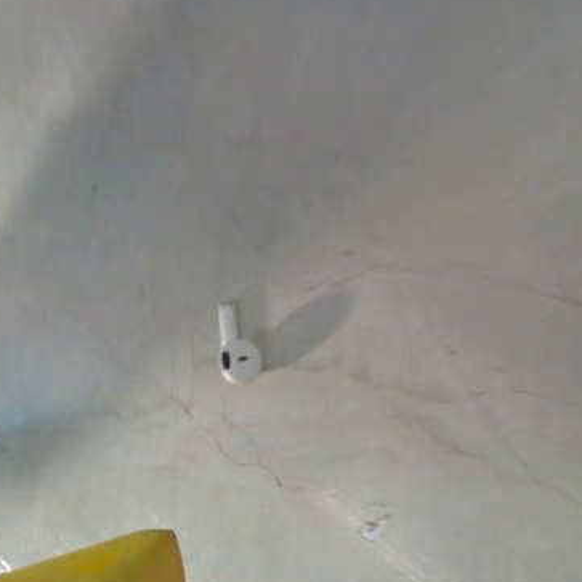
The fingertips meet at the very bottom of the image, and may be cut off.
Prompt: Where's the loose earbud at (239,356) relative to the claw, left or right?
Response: left

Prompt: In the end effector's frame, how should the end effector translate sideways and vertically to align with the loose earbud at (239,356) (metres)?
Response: 0.050 m to the left / 0.034 m down

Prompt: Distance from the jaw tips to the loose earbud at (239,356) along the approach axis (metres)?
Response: 0.122 m

